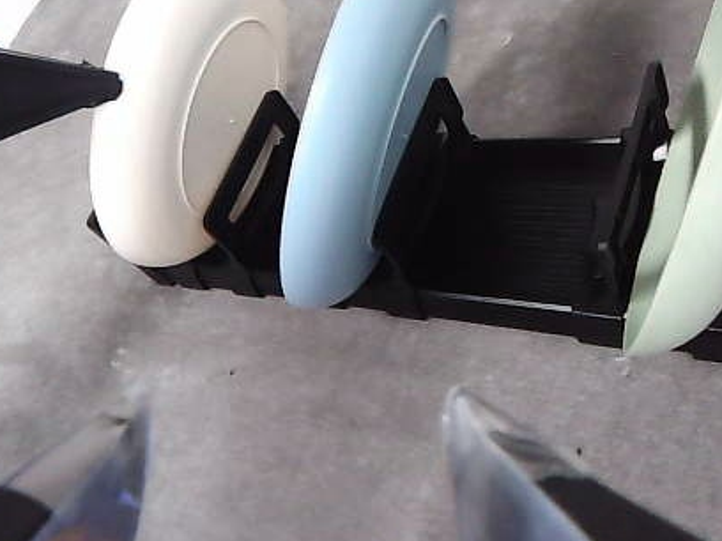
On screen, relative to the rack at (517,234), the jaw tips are lower.
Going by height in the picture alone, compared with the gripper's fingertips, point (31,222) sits higher.
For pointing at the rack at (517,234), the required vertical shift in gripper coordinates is down.
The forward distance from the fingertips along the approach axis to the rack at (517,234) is 30.0 centimetres.
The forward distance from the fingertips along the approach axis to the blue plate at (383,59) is 20.9 centimetres.
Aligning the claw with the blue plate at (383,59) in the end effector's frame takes 3.3 centimetres right and 3.2 centimetres up.
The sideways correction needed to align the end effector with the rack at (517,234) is 12.1 centimetres right.
